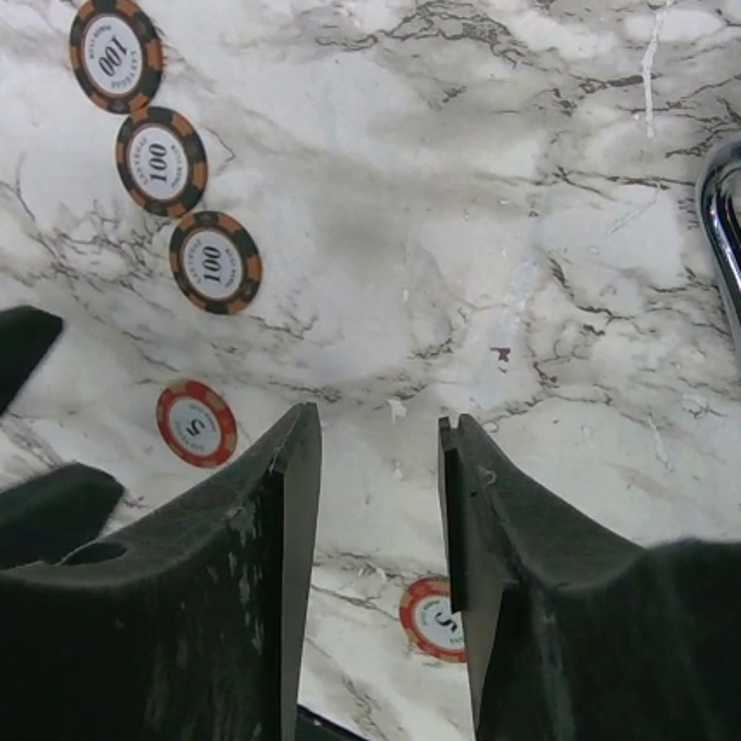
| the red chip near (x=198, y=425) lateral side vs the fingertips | Left |
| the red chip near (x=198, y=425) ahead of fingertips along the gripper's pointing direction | 7.8 centimeters |
